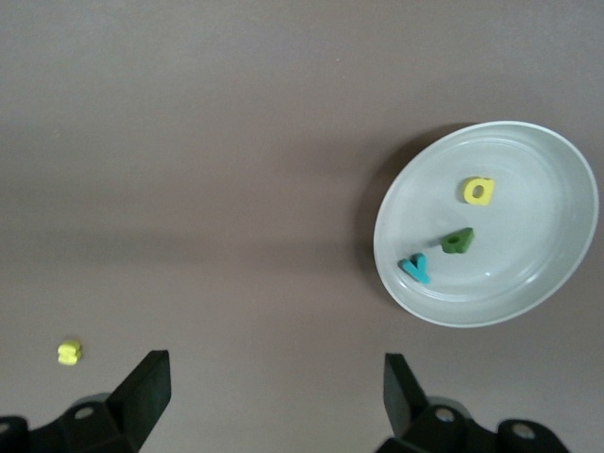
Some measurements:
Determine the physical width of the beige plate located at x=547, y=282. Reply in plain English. Side to side, the width of the beige plate located at x=547, y=282 is about 196 millimetres.
